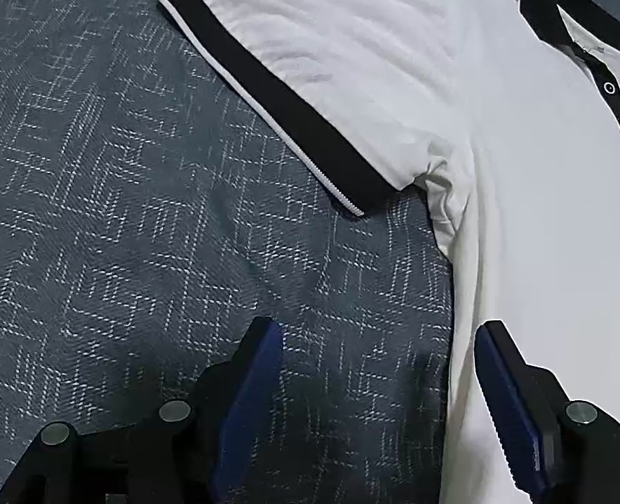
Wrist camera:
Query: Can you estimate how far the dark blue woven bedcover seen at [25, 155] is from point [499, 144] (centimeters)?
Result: 24.5 centimeters.
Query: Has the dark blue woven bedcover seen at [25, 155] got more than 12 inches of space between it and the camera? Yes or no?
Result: No.
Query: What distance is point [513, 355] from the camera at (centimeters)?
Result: 9.9 centimeters.
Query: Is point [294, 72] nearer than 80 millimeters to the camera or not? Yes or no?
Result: No.
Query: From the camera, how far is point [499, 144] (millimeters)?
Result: 226 millimeters.
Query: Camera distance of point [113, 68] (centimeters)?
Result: 17.6 centimeters.
